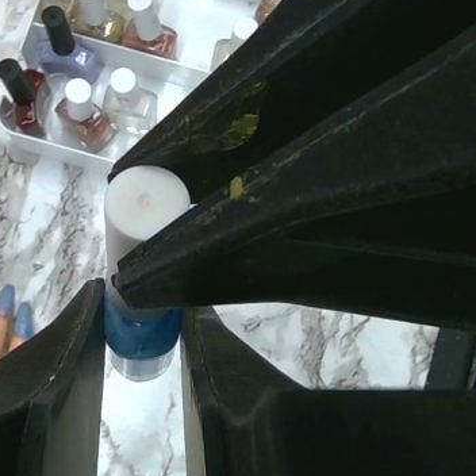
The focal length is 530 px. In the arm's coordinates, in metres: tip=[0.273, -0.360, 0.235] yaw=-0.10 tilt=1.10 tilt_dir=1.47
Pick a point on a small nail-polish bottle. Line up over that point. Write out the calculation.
Small nail-polish bottle: at (62, 56)
Going straight down, the gripper lands at: (144, 295)
Gap right in the picture ≈ -0.062 m
Gap up in the picture ≈ 0.177 m
Picture right, in the arm's axes = (cos(yaw), sin(yaw)) = (cos(-0.10), sin(-0.10)) = (0.995, -0.100)
Picture up, in the arm's axes = (-sin(yaw), cos(yaw)) = (0.100, 0.995)
Move = gap right × picture right + gap up × picture up = -0.062 × (0.995, -0.100) + 0.177 × (0.100, 0.995) = (-0.044, 0.182) m
New position = tip + move = (0.273, -0.360) + (-0.044, 0.182) = (0.229, -0.178) m
Length of the move = √((-0.044)² + 0.182²) = 0.187 m
Lined up before the move (within 0.02 m)? 0.187 ≥ 0.02, so no
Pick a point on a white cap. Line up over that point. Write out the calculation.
White cap: at (141, 2)
Going straight down, the gripper lands at: (144, 295)
Gap right in the picture ≈ -0.008 m
Gap up in the picture ≈ 0.189 m
Picture right, in the arm's axes = (cos(yaw), sin(yaw)) = (cos(-0.10), sin(-0.10)) = (0.995, -0.100)
Picture up, in the arm's axes = (-sin(yaw), cos(yaw)) = (0.100, 0.995)
Move = gap right × picture right + gap up × picture up = -0.008 × (0.995, -0.100) + 0.189 × (0.100, 0.995) = (0.011, 0.189) m
New position = tip + move = (0.273, -0.360) + (0.011, 0.189) = (0.284, -0.171) m
Length of the move = √(0.011² + 0.189²) = 0.189 m
Lined up before the move (within 0.02 m)? 0.189 ≥ 0.02, so no
